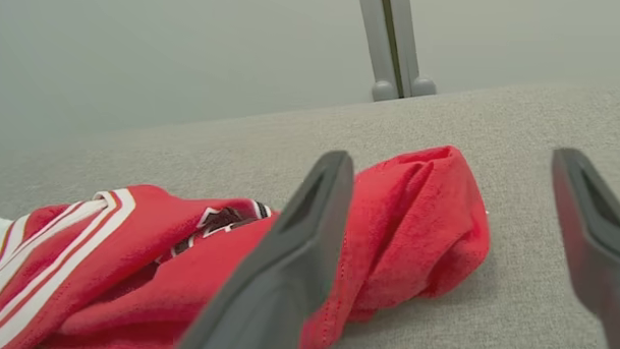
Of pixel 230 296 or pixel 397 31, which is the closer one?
pixel 230 296

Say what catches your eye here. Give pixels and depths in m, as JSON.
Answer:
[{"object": "red garment", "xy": [118, 268], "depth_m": 0.294}]

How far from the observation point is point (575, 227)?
0.082 meters

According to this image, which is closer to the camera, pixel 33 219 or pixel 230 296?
pixel 230 296

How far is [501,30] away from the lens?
77.1 cm

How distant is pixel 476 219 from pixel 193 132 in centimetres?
34.4

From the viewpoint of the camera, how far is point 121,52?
0.936m

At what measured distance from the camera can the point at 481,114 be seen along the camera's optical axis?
423mm

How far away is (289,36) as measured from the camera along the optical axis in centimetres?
86.1

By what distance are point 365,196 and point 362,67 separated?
649 mm

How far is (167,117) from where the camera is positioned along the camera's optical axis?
98.6 centimetres

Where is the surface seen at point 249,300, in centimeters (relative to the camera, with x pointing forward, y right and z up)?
(7.9, -0.8, -1.8)

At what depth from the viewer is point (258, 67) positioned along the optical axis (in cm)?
90.4

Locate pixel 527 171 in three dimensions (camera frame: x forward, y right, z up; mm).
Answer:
(333, 151, 0)

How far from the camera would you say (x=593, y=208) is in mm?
82

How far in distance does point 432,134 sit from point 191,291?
233 mm

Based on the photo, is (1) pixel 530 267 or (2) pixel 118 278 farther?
(2) pixel 118 278

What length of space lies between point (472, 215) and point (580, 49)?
66.2 centimetres
